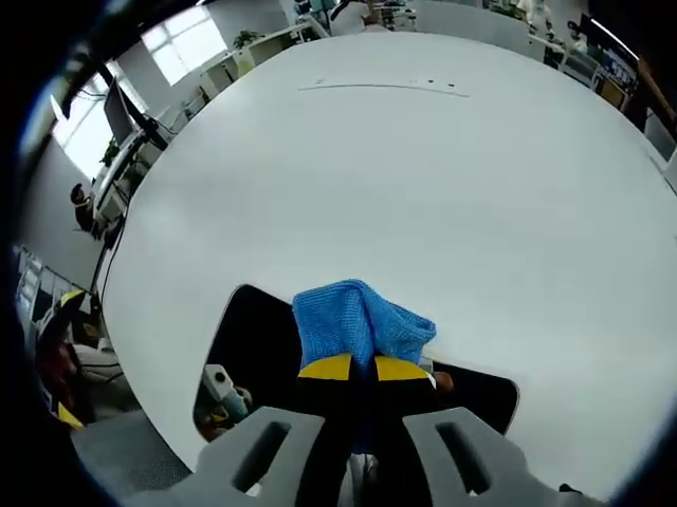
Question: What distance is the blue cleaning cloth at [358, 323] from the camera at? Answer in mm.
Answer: 107 mm

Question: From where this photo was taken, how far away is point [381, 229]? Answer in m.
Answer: 0.165 m

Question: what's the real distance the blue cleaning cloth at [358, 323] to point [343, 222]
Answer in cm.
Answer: 9.1 cm

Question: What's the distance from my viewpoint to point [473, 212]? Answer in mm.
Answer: 155 mm

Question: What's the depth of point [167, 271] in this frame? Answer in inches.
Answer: 8.0 in

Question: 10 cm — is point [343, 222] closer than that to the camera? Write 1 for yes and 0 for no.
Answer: 0

